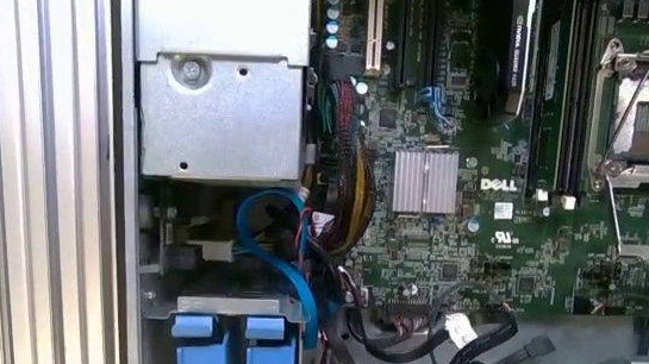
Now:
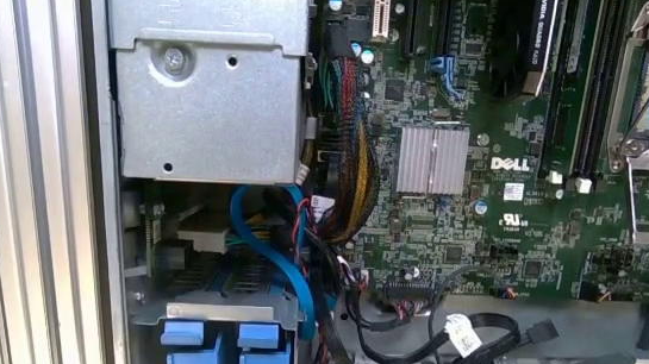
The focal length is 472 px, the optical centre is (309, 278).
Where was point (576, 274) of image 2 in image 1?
[569, 289]
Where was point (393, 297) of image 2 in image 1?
[392, 314]
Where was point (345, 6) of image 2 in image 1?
[341, 45]
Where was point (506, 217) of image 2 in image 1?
[498, 234]
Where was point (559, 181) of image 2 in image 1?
[544, 198]
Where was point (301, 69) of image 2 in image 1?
[304, 81]
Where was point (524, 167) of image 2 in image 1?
[512, 187]
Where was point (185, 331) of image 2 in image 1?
[195, 323]
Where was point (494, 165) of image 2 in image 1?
[484, 186]
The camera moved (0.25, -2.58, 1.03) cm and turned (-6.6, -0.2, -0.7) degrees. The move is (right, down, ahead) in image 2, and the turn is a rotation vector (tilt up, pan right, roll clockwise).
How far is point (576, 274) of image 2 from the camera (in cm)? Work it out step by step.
In image 1: (569, 289)
Lens distortion: small
With the camera's turn undone = (569, 289) rotated by (6.6, 0.2, 0.7) degrees = (572, 238)
Parallax in y = 238 − 274 = -36 px
Pixels from centre = 238 − 278 = -40 px
Depth = (focal length × move down − pixels from centre × move ahead) ÷ parallax = (472 × (-2.58) − (-40) × 1.03) ÷ (-36) = (-1217.76 − (-41.2)) ÷ (-36) = -1176.56 ÷ (-36) = 32.7 cm
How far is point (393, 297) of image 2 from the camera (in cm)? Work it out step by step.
In image 1: (392, 314)
Lens distortion: small
With the camera's turn undone = (392, 314) rotated by (6.6, 0.2, 0.7) degrees = (393, 261)
Parallax in y = 261 − 297 = -36 px
Pixels from centre = 261 − 278 = -17 px
Depth = (focal length × move down − pixels from centre × move ahead) ÷ parallax = (472 × (-2.58) − (-17) × 1.03) ÷ (-36) = (-1217.76 − (-17.51)) ÷ (-36) = -1200.25 ÷ (-36) = 33.3 cm
